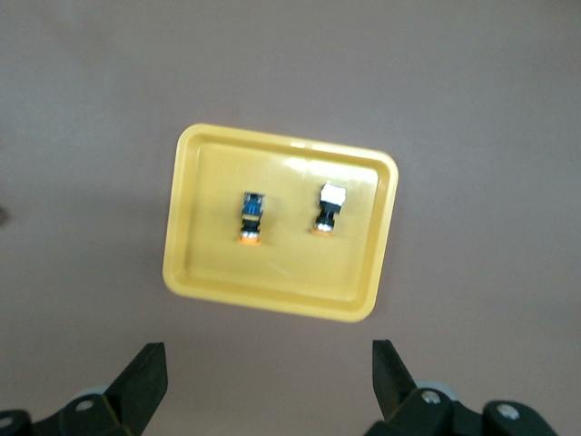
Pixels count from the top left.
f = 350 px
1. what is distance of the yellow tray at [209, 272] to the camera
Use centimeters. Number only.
56.9
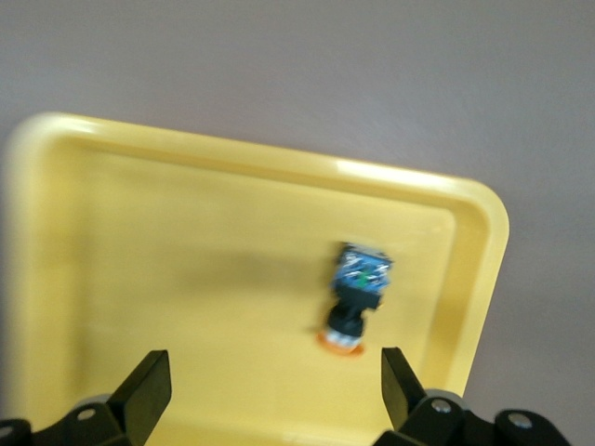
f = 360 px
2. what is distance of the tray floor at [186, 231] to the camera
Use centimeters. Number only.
27.2
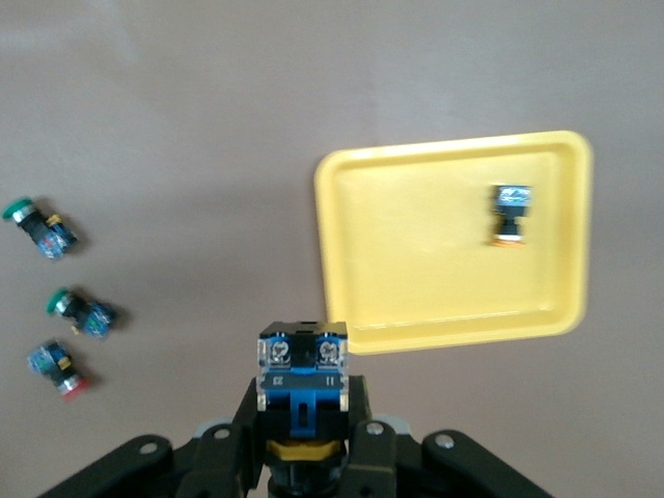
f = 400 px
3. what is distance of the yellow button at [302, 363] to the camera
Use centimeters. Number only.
14.0
